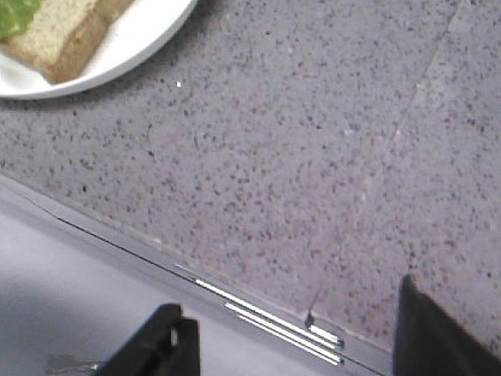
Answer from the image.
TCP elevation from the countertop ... 133 mm
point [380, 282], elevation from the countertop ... 0 mm
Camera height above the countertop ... 253 mm
